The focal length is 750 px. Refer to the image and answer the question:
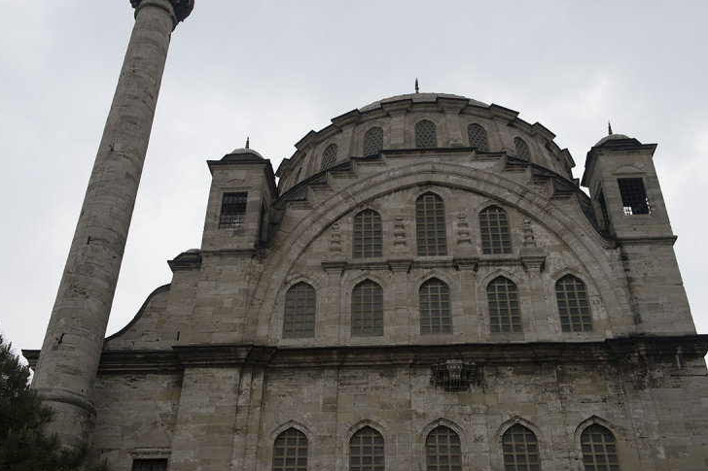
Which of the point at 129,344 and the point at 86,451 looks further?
the point at 129,344

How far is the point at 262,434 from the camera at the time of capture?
1653 cm

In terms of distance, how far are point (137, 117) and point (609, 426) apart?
47.0ft

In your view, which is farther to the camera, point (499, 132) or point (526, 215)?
point (499, 132)

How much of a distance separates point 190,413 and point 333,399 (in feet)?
10.4

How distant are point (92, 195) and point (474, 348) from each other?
10.2 m

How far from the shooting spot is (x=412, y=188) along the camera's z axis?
20.6 m

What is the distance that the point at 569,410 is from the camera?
16.3 metres

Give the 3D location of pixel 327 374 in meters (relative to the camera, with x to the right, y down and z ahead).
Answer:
(-0.61, 3.19, 17.19)

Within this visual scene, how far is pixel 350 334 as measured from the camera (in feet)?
58.7

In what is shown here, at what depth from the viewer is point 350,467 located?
16.1 m

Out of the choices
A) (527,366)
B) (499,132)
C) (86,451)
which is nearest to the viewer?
(86,451)

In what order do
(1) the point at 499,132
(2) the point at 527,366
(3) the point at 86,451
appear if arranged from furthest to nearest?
(1) the point at 499,132 → (2) the point at 527,366 → (3) the point at 86,451

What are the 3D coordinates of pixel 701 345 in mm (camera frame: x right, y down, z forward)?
(7682, 2428, 16429)

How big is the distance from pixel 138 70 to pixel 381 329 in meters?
10.4

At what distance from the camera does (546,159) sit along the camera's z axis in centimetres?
2518

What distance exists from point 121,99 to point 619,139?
13862 mm

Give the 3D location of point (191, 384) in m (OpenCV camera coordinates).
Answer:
(-3.68, 3.36, 17.00)

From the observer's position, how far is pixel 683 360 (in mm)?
16405

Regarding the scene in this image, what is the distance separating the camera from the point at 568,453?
15.8 m

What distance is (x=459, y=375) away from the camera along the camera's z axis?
16698mm

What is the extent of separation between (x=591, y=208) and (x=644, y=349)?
17.3 feet
